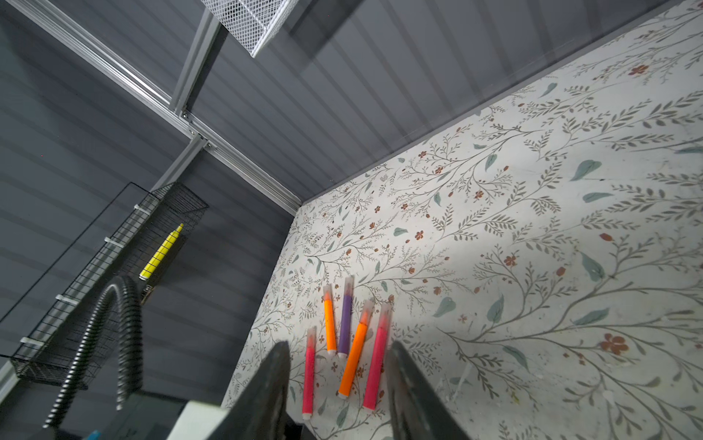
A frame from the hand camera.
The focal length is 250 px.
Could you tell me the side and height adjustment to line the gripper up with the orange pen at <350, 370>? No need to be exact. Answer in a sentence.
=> The move is 0.02 meters right and 0.27 meters down.
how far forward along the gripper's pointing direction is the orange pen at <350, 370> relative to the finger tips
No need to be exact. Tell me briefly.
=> About 0.17 meters.
